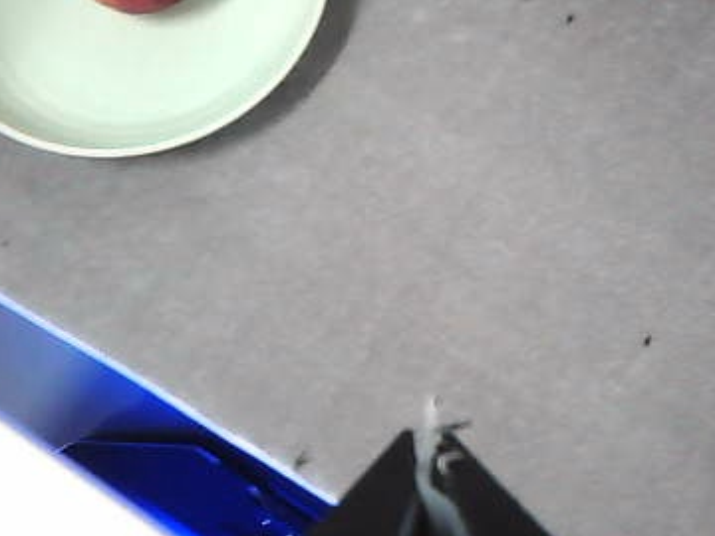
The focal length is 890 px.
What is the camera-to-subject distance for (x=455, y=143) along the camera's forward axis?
1.409 ft

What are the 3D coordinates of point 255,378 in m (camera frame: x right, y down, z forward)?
(-0.046, 0.050, 0.407)

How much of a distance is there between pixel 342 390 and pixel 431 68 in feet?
0.540

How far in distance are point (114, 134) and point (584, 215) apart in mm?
226

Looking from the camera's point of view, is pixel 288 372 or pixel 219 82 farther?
pixel 219 82

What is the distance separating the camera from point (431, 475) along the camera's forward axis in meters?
0.112

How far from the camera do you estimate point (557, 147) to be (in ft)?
1.388

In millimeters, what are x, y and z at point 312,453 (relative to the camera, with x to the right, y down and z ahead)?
(-20, 82, 396)

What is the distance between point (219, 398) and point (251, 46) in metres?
0.172

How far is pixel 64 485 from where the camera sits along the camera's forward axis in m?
0.404

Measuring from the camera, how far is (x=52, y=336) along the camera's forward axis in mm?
430

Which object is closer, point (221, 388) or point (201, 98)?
point (221, 388)

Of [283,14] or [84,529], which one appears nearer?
[84,529]

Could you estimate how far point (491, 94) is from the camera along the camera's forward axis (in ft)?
1.425

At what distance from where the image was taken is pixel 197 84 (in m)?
0.445

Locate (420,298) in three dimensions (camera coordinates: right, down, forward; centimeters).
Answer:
(2.9, 1.4, 41.0)

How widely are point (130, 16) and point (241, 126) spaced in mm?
80

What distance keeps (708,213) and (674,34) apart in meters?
0.094

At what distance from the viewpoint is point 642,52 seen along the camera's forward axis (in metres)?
0.432

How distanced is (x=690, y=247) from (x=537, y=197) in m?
0.074

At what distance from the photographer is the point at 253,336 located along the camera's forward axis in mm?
413
